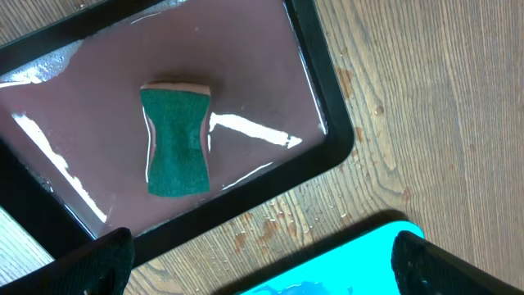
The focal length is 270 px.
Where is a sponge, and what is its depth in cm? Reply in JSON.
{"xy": [175, 102], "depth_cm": 20.0}
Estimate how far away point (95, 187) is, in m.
0.237
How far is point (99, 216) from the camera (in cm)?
24.6
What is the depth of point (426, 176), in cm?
31.8
